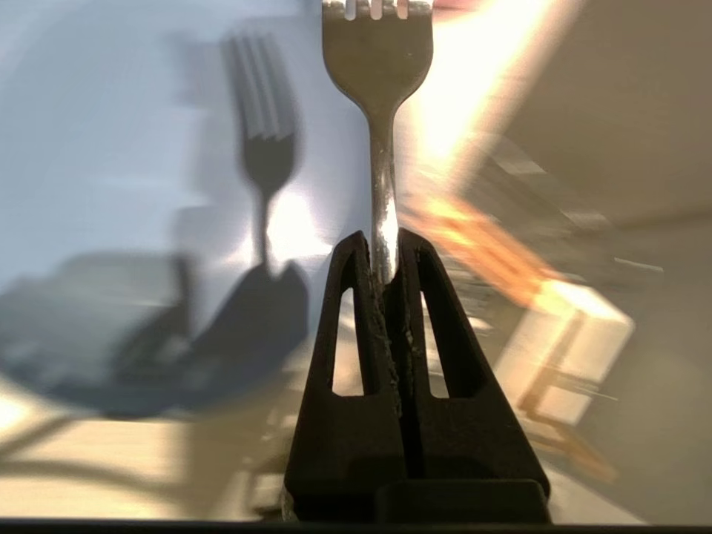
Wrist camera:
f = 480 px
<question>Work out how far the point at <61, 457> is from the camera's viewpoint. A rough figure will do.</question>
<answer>8 in.</answer>
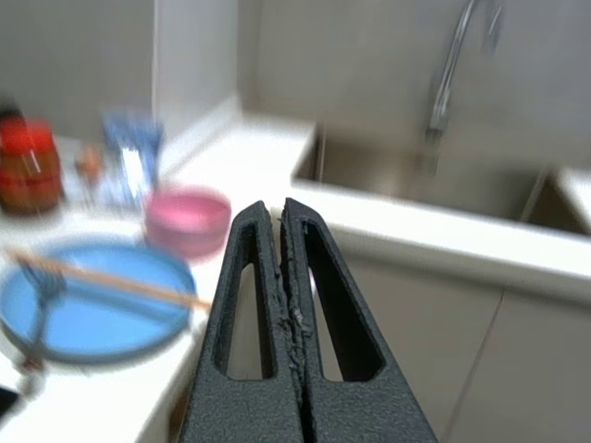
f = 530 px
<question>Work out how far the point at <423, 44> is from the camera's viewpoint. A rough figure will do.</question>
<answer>48 in.</answer>
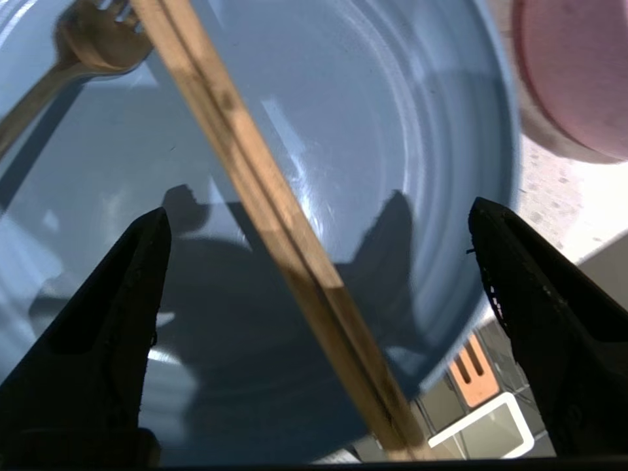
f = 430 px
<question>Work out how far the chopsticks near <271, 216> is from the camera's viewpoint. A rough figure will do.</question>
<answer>5 in.</answer>
